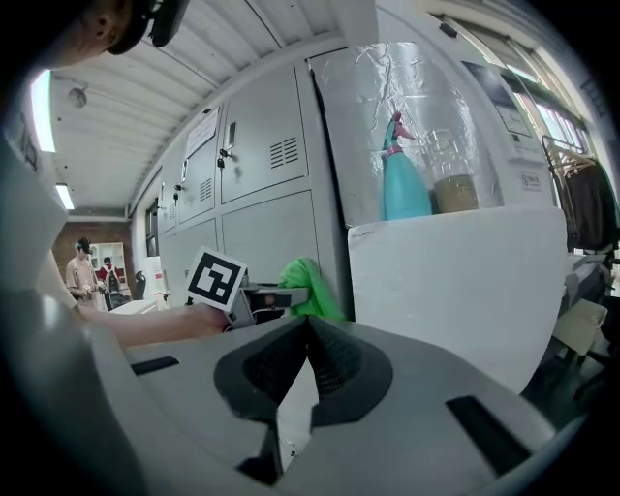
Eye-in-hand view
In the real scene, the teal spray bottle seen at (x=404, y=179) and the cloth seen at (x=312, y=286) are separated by 25.2 cm, point to point.
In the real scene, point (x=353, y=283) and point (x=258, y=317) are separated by 15.9 cm, point to point.
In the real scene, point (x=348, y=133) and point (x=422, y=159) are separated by 19.9 cm, point to point.
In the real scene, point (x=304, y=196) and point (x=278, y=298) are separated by 19.5 cm, point to point.
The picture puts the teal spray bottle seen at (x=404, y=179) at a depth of 22.3 cm.
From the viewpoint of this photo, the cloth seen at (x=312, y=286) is 25.2 cm away.
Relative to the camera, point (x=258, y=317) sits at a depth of 21.6 cm.
